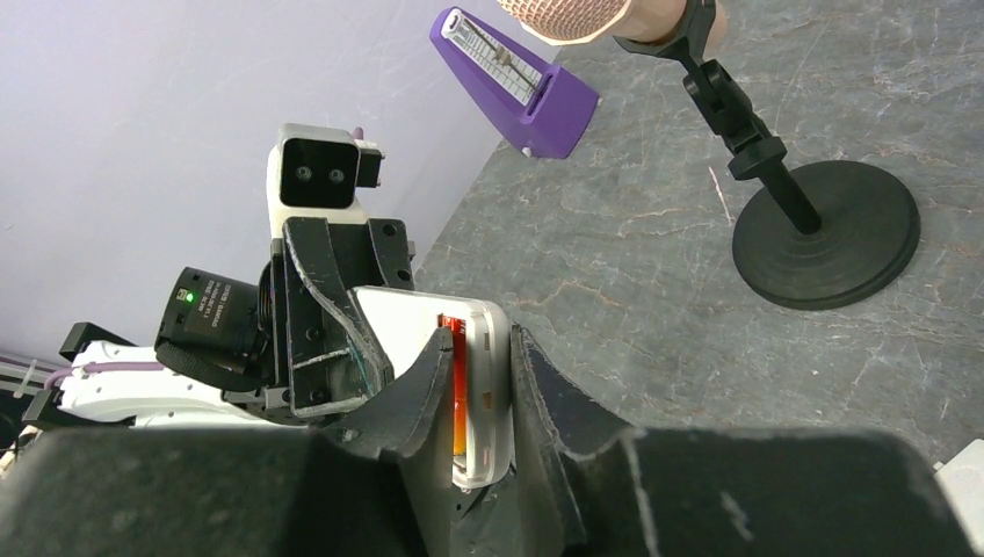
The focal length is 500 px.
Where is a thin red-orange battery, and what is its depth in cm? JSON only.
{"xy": [446, 322], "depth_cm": 15.0}
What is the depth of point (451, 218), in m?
0.740
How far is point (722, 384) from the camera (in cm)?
37.0
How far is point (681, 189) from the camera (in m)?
0.467
